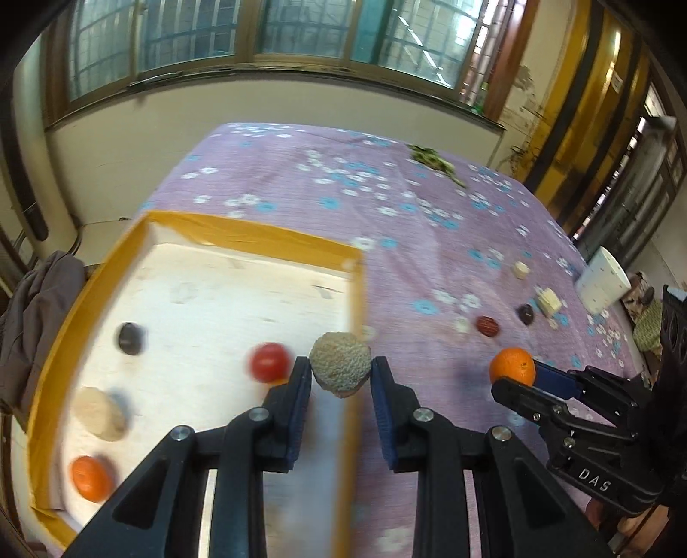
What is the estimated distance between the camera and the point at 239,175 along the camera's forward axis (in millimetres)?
349

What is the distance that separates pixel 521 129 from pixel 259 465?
1739 mm

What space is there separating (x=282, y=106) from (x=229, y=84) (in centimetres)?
28.1

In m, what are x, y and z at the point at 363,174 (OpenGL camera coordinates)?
(0.042, 0.208, -0.419)

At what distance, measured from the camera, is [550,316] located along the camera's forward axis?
0.935 ft

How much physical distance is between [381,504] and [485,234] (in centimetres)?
40.4

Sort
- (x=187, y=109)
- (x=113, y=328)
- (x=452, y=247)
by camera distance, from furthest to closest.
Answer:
(x=187, y=109), (x=452, y=247), (x=113, y=328)

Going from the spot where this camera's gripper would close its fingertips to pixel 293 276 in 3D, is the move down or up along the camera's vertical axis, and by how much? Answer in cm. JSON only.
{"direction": "up", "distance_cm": 5.3}

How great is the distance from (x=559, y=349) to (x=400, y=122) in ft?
3.971

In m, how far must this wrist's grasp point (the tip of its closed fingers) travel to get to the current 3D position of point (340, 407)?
0.072

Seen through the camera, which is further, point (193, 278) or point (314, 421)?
point (193, 278)

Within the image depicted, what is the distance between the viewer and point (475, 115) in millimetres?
986

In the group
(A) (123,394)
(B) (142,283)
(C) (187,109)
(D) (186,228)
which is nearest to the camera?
(A) (123,394)

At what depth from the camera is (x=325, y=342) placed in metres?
0.115

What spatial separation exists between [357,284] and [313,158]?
310mm

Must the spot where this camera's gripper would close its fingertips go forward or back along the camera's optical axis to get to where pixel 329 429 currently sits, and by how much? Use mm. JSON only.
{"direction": "forward", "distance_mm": 42}

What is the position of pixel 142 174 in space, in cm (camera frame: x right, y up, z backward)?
(-109.3, 67.6, -105.1)

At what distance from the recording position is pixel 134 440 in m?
0.126

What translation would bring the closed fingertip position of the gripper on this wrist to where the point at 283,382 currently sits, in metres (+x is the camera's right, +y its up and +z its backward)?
(-0.039, -0.026, -0.045)

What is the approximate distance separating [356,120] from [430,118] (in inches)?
14.82

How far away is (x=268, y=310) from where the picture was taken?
22.2 centimetres

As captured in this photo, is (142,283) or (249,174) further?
(249,174)

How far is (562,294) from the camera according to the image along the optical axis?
0.336 meters

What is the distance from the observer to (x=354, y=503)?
139 millimetres

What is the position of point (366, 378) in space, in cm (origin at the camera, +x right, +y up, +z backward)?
(1.2, -3.7, -11.2)

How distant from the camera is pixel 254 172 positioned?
1.174 ft
